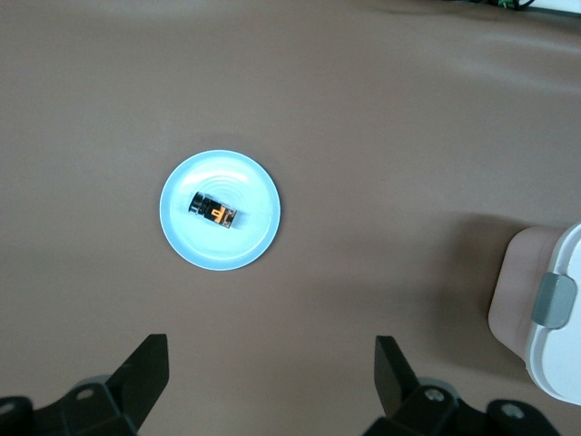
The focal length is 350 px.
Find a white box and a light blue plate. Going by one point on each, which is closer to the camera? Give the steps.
White box: at (553, 317), depth ≈ 42.0 cm
Light blue plate: at (218, 254), depth ≈ 56.0 cm
Depths: 42.0 < 56.0
Answer: white box
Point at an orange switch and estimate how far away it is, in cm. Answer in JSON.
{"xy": [214, 213], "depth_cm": 52.0}
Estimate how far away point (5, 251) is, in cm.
55.4
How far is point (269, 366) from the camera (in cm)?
57.4
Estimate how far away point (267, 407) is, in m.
0.578
